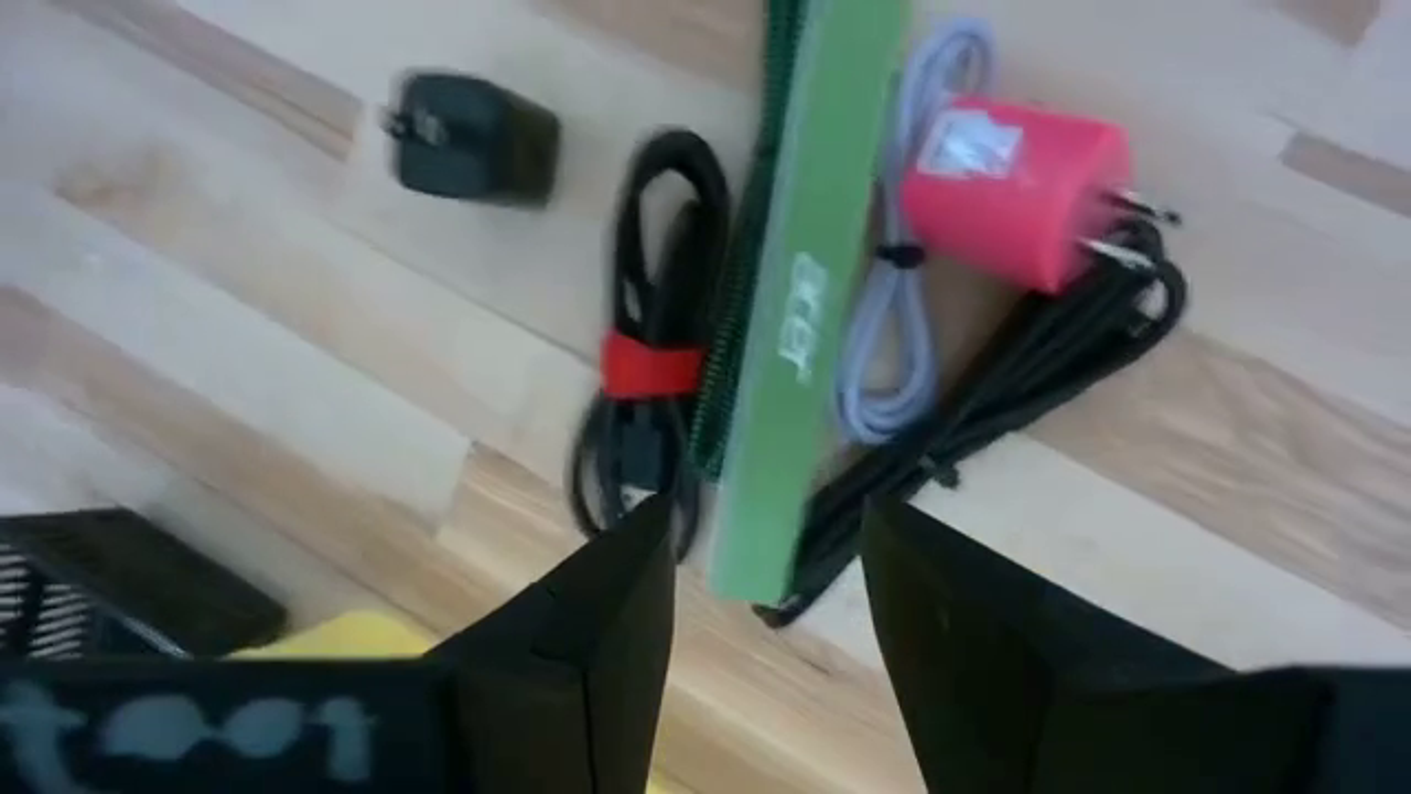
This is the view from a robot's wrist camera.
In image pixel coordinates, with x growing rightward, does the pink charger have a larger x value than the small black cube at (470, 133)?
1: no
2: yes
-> 2
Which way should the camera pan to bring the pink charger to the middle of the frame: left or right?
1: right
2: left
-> 1
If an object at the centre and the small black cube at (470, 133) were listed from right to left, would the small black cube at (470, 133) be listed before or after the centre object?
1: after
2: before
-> 1
